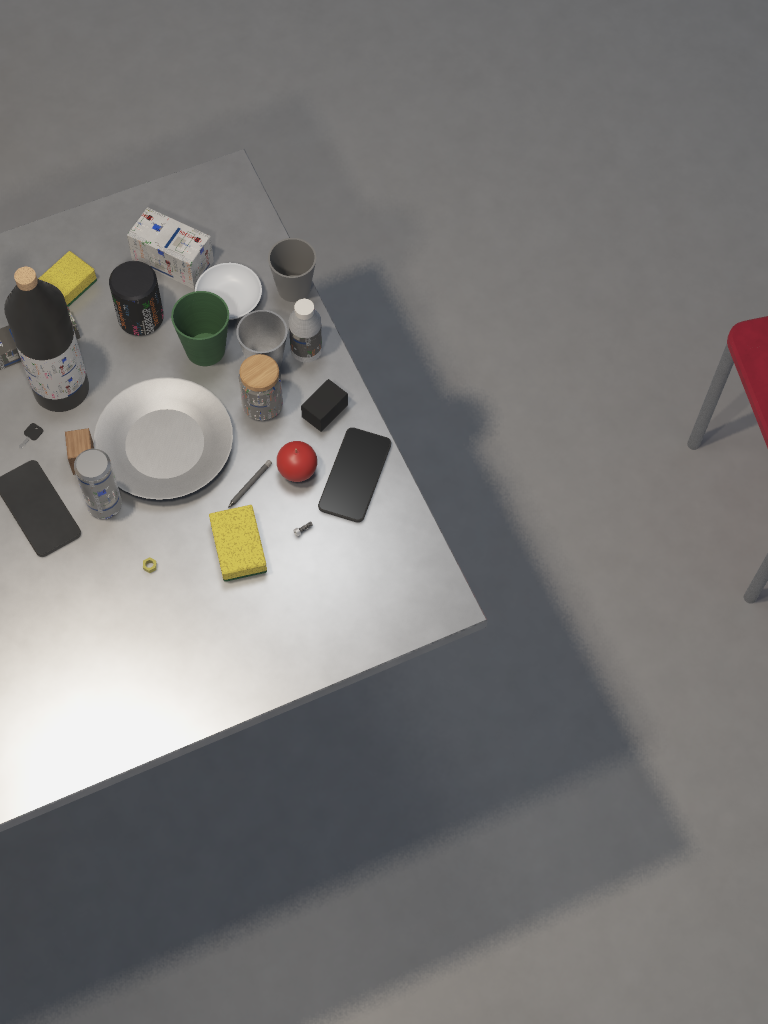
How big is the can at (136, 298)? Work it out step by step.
Actual span ≈ 12.2 cm
Edges: (128, 261), (144, 334)
Apparent span = sqrt((144 - 128)^2 + (334 - 261)^2) = 75 px
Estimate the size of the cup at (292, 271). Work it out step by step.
Actual span ≈ 10.0 cm
Edges: (292, 238), (292, 301)
Apparent span = 301 - 238 = 63 px
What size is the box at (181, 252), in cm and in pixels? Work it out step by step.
Actual span ≈ 13.7 cm
Edges: (131, 229), (209, 266)
Apparent span = sqrt((209 - 131)^2 + (266 - 229)^2) = 86 px
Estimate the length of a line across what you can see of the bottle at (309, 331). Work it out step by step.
Actual span ≈ 5.0 cm
Edges: (289, 331), (321, 331)
Apparent span = 321 - 289 = 32 px
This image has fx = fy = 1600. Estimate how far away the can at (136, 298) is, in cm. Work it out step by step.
Depth = focal length * actual span / apparent span = 1600 * 12.2 / 75 = 260.3 cm
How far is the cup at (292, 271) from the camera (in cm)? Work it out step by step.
Depth = focal length * actual span / apparent span = 1600 * 10.0 / 63 = 254.0 cm
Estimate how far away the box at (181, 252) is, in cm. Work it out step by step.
Depth = focal length * actual span / apparent span = 1600 * 13.7 / 86 = 254.9 cm
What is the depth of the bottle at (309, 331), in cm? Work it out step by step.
Depth = focal length * actual span / apparent span = 1600 * 5.0 / 32 = 250.0 cm
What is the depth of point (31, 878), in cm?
313.1
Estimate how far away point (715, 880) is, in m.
3.15
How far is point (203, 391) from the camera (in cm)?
250.2
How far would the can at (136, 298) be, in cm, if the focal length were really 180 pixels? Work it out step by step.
Depth = focal length * actual span / apparent span = 180 * 12.2 / 75 = 29.3 cm
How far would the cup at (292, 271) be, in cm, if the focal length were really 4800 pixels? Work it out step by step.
Depth = focal length * actual span / apparent span = 4800 * 10.0 / 63 = 761.9 cm
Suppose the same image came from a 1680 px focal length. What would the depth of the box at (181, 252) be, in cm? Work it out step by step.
Depth = focal length * actual span / apparent span = 1680 * 13.7 / 86 = 267.6 cm
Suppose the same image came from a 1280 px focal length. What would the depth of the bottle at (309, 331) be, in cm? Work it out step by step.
Depth = focal length * actual span / apparent span = 1280 * 5.0 / 32 = 200.0 cm
